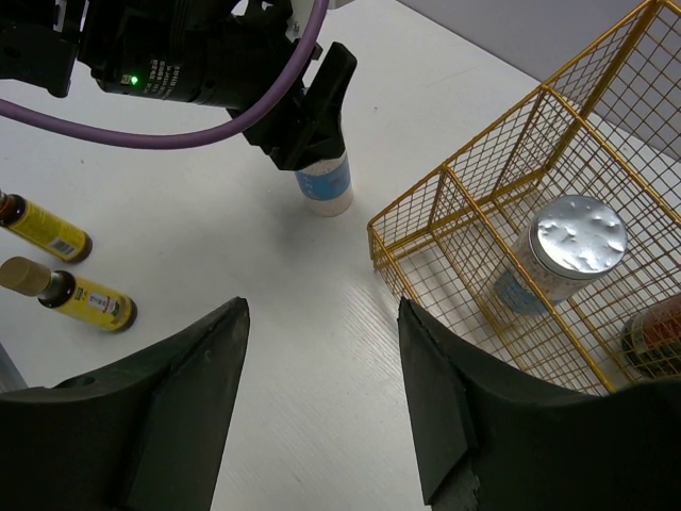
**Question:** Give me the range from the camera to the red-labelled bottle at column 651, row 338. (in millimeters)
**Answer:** 322 millimeters.

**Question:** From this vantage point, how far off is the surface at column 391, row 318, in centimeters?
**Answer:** 44.6 centimeters.

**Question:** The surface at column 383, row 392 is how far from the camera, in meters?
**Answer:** 0.420 meters.

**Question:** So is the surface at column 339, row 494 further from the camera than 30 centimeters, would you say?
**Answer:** Yes.

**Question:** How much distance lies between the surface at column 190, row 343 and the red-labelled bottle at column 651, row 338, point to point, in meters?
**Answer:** 0.359 meters.

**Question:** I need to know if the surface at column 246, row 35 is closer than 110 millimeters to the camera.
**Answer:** No.

